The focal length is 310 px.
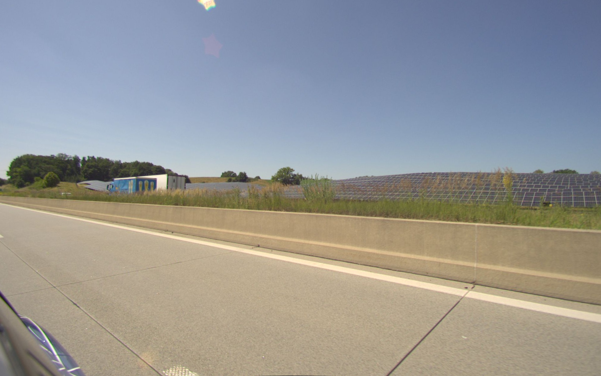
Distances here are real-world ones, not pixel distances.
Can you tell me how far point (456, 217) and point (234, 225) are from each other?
569cm

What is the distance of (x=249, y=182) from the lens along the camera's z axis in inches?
432

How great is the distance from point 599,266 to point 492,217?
1.37 meters

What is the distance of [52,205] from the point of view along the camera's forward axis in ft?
77.2

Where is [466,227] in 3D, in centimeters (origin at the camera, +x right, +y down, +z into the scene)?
(272, 62, 499)

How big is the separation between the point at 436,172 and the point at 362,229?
1722 millimetres

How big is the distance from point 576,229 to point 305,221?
184 inches

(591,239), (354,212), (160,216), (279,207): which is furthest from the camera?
(160,216)

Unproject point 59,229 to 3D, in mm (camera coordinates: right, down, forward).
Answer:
(-9497, 1652, 12519)

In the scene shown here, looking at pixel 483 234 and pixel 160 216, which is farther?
pixel 160 216

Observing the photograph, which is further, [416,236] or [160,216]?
[160,216]

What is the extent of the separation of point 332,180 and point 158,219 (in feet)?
22.3

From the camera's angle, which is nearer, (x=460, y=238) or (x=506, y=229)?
(x=506, y=229)

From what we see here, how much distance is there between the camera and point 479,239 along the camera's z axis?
16.0 ft

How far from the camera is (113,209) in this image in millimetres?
15233

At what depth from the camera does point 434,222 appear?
5.34 meters

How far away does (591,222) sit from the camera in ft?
14.3

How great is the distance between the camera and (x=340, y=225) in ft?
21.6

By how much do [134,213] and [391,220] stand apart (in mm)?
11650

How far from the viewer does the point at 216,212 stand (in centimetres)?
955

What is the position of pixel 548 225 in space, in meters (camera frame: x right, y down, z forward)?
(3.57, 0.53, 4.42)

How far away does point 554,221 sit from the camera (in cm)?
478

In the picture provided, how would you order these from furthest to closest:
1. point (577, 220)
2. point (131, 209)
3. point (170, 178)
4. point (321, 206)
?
point (170, 178), point (131, 209), point (321, 206), point (577, 220)
